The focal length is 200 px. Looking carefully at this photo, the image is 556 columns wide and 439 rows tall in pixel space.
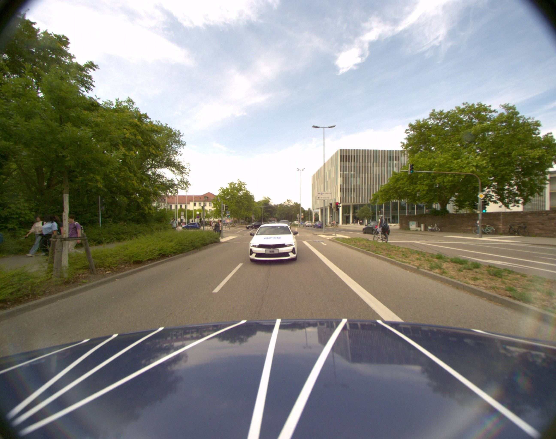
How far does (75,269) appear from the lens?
523 cm

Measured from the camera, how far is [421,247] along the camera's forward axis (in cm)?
1174

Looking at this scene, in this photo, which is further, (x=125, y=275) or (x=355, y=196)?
(x=355, y=196)

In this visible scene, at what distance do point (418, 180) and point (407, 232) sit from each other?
26.3 feet

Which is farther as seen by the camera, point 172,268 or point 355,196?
point 355,196

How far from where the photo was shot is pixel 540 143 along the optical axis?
18961 millimetres

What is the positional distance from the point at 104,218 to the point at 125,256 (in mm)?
9699

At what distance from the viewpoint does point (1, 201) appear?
884 cm

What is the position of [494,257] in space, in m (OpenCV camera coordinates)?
(9.50, 1.56, 8.60)

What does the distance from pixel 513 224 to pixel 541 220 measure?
1864 millimetres

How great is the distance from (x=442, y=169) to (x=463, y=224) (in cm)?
753

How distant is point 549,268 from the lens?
6.69 metres

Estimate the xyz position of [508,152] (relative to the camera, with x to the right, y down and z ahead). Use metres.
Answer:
(24.08, -7.20, 20.47)

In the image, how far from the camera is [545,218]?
1609 centimetres

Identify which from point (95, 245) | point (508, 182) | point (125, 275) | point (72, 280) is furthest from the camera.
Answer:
point (508, 182)

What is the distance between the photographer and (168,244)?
8612 millimetres

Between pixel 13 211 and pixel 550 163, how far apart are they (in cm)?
3921

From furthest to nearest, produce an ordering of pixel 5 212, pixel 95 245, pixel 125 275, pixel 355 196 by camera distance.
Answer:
1. pixel 355 196
2. pixel 95 245
3. pixel 5 212
4. pixel 125 275

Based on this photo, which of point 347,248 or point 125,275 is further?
point 347,248

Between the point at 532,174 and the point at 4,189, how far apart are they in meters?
41.7

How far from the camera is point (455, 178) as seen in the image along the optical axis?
1923cm

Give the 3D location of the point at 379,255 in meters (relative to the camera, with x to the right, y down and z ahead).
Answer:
(4.08, 1.39, 7.95)

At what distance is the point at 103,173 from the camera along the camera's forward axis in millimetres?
4980
